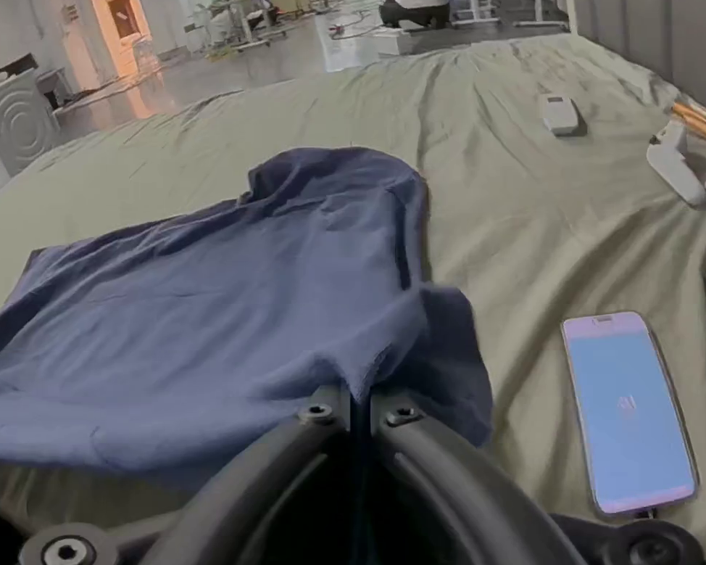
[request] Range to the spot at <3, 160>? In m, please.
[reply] 2.009 m
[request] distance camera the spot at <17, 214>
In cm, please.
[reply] 80.1 cm
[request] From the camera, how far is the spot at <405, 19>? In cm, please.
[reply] 333.2 cm
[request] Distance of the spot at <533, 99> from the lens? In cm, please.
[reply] 61.4 cm
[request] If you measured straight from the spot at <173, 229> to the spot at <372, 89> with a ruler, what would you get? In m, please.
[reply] 0.542 m
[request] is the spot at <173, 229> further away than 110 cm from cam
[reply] no
